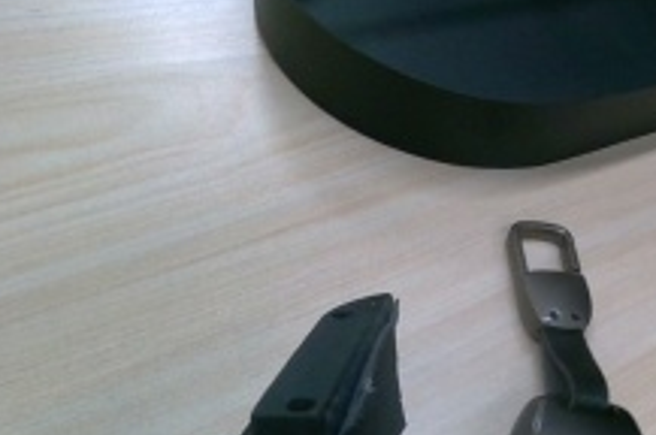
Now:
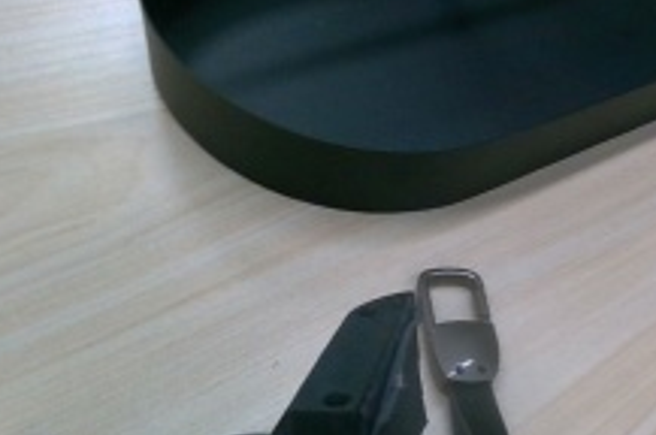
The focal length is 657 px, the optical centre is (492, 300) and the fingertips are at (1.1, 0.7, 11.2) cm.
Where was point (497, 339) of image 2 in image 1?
[588, 292]
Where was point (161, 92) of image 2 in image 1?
[264, 34]
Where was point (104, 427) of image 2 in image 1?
[204, 339]
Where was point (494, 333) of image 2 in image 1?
[585, 286]
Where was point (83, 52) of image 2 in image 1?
out of view
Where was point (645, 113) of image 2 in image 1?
out of view
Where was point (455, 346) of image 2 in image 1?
[547, 294]
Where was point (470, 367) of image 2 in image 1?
[563, 314]
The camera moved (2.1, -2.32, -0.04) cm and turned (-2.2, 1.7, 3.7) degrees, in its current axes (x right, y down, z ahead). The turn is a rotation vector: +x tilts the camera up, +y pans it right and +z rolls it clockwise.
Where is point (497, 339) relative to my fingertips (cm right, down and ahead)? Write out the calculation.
Match in image 1: (588, 292)
Lens distortion: small
Without the rotation = (588, 292) rotated by (2.2, -1.7, -3.7) degrees = (567, 261)
Shift in y = 261 - 339 = -78 px
Pixels from centre = 261 - 300 = -39 px
Depth = (focal length × move down - pixels from centre × move ahead) / shift = (657 × (-2.32) - (-39) × (-0.04)) / (-78) = (-1524.24 - 1.56) / (-78) = -1525.8 / (-78) = 19.6 cm
Right of the camera = (x - centre x) × depth / focal length = (497 - 492) × 19.6 / 657 = 0.1 cm
Down from the camera = (y - centre y) × depth / focal length = (339 - 300) × 19.6 / 657 = 1.2 cm
From the fingertips = (right, down, depth) - fingertips = (0.1, 1.2, 19.6) - (1.1, 0.7, 11.2) = (-1.0, 0.5, 8.4) cm
Is that point where the fingertips would close? no
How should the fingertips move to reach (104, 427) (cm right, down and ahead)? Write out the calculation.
Match in image 1: (204, 339)
Lens distortion: small
Without the rotation = (204, 339) rotated by (2.2, -1.7, -3.7) degrees = (183, 333)
Shift in y = 333 - 427 = -94 px
Pixels from centre = 333 - 300 = 33 px
Depth = (focal length × move down - pixels from centre × move ahead) / shift = (657 × (-2.32) - 33 × (-0.04)) / (-94) = (-1524.24 - (-1.32)) / (-94) = -1522.92 / (-94) = 16.2 cm
Right of the camera = (x - centre x) × depth / focal length = (104 - 492) × 16.2 / 657 = -9.6 cm
Down from the camera = (y - centre y) × depth / focal length = (427 - 300) × 16.2 / 657 = 3.1 cm
From the fingertips = (right, down, depth) - fingertips = (-9.6, 3.1, 16.2) - (1.1, 0.7, 11.2) = (-10.7, 2.4, 5.0) cm
Is that point where the fingertips would close? no
